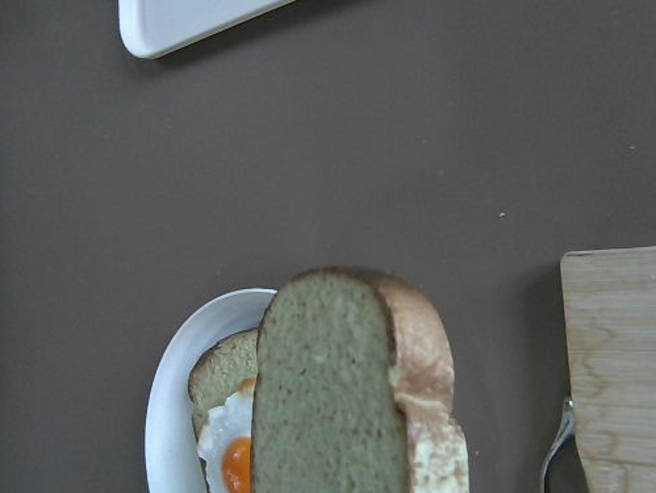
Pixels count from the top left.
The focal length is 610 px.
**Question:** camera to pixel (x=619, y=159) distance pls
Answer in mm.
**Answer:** It's roughly 259 mm from the lens.

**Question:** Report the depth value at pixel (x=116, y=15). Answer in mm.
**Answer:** It's roughly 481 mm from the lens.

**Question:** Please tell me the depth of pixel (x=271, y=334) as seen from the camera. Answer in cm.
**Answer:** I'd say 14.1 cm.

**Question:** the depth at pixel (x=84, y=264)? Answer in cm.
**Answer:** It's about 49.9 cm away.

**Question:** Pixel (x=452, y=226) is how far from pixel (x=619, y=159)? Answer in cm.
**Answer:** They're about 8.4 cm apart.

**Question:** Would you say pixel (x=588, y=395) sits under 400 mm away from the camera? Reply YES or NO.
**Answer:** YES

